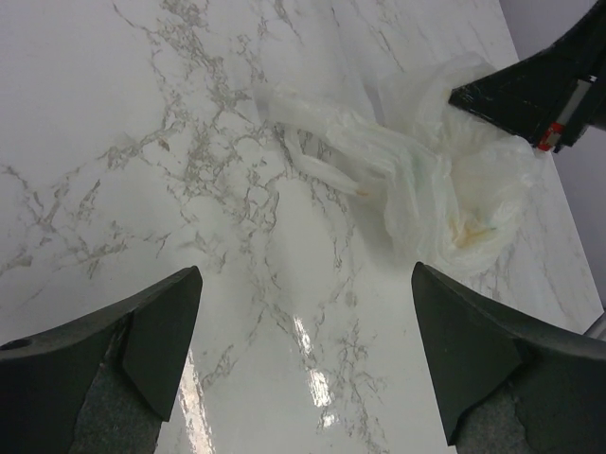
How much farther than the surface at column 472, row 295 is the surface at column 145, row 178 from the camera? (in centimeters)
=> 10.6
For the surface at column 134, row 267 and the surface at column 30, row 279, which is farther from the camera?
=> surface at column 134, row 267
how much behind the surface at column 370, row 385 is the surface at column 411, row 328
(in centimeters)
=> 4.5
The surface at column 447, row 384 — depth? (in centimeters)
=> 11.2
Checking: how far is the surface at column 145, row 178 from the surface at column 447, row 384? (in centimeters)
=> 19.3
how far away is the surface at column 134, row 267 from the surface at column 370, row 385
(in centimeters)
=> 19.5
